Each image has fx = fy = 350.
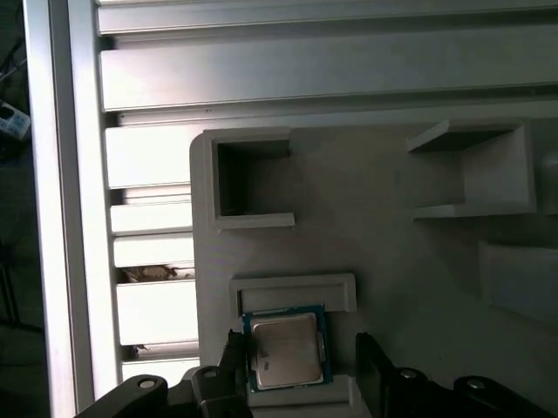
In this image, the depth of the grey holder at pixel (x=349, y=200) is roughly 16.9cm.
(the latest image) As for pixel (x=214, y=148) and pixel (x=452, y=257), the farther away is pixel (x=452, y=257).
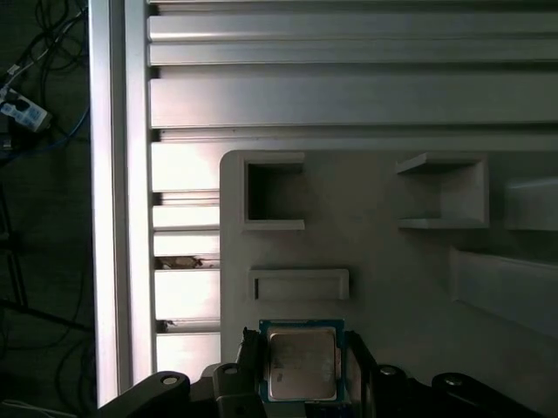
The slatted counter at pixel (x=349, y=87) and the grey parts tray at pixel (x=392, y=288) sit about 12.8cm from each other.
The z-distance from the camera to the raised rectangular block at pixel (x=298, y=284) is 19.9cm.
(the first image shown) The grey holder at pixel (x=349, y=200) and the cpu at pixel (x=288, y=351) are 7.6cm apart.
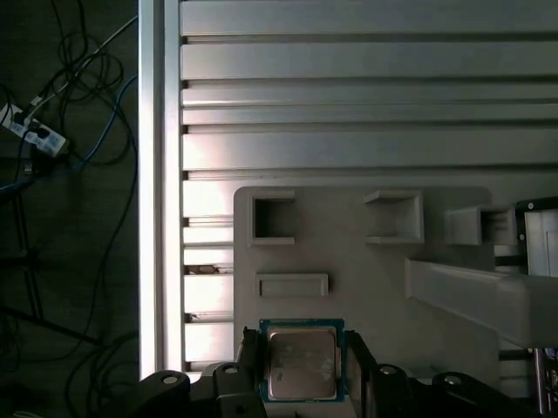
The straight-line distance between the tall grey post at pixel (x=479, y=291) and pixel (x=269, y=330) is 11.3cm.
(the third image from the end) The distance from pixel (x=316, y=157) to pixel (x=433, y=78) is 7.5cm.
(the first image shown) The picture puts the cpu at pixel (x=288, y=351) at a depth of 15.5cm.
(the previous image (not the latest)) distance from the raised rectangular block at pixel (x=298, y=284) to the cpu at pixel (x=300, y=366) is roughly 5.8cm
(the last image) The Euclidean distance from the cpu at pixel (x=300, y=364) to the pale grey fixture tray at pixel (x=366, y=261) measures 15.1cm.
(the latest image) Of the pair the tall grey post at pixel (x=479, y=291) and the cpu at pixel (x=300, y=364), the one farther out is the tall grey post.
